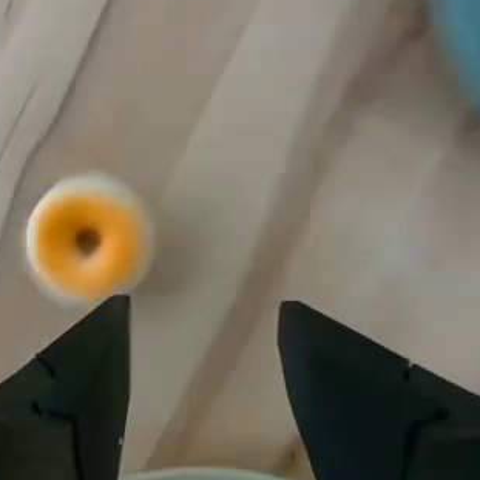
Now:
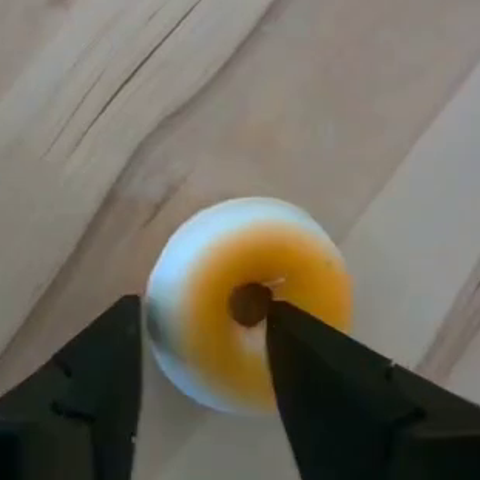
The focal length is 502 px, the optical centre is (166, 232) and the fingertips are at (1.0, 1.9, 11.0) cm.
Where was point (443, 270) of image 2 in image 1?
[251, 191]
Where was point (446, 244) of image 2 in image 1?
[248, 172]
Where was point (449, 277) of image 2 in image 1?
[257, 194]
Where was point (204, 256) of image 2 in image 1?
[36, 223]
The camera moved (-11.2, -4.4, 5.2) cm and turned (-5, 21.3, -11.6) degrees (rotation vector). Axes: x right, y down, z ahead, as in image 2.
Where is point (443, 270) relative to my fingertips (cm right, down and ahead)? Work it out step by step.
In image 1: (251, 191)
Lens distortion: small
Without the rotation = (251, 191) rotated by (5, -21.3, 11.6) degrees = (74, 145)
Parallax in x = 74 - 443 = -369 px
Pixels from centre = 74 - 166 = -92 px
Depth = (focal length · move right - pixels from centre · move ahead) / parallax = (502 · (-11.2) - (-92) · 5.2) / (-369) = (-5622.4 - (-478.4)) / (-369) = -5144 / (-369) = 13.9 cm
Right of the camera = (x - centre x) · depth / focal length = (443 - 166) · 13.9 / 502 = 7.7 cm
Down from the camera = (y - centre y) · depth / focal length = (270 - 232) · 13.9 / 502 = 1.1 cm
From the fingertips = (right, down, depth) - fingertips = (7.7, 1.1, 13.9) - (1.0, 1.9, 11.0) = (6.7, -0.8, 2.9) cm
Is that point where the fingertips would close? no
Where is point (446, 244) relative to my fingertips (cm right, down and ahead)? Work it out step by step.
In image 1: (248, 172)
Lens distortion: small
Without the rotation = (248, 172) rotated by (5, -21.3, 11.6) degrees = (75, 125)
Parallax in x = 75 - 446 = -371 px
Pixels from centre = 75 - 166 = -91 px
Depth = (focal length · move right - pixels from centre · move ahead) / parallax = (502 · (-11.2) - (-91) · 5.2) / (-371) = (-5622.4 - (-473.2)) / (-371) = -5149.2 / (-371) = 13.9 cm
Right of the camera = (x - centre x) · depth / focal length = (446 - 166) · 13.9 / 502 = 7.8 cm
Down from the camera = (y - centre y) · depth / focal length = (244 - 232) · 13.9 / 502 = 0.3 cm
From the fingertips = (right, down, depth) - fingertips = (7.8, 0.3, 13.9) - (1.0, 1.9, 11.0) = (6.8, -1.6, 2.9) cm
Is that point where the fingertips would close? no
